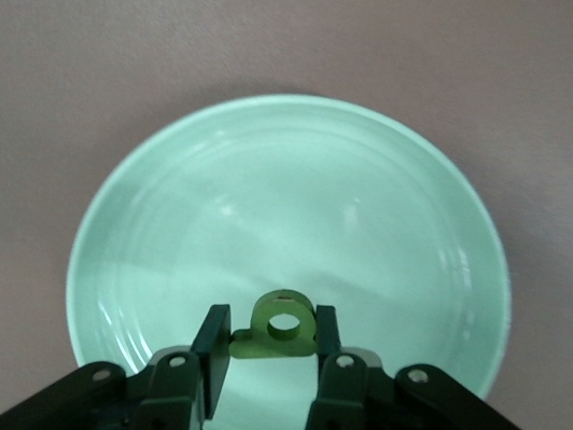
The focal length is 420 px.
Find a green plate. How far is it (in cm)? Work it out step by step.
Pixel: (317, 197)
Opposite edges: (81, 224), (502, 253)
Apparent span = sqrt((502 - 81)^2 + (253 - 224)^2) = 422 px
Physical span: about 18.3 cm
Distance from the camera = focal length * physical span / apparent span = 420 * 18.3 / 422 = 18.2 cm
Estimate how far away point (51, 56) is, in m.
0.190
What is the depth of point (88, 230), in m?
0.179
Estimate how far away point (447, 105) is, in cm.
19.6
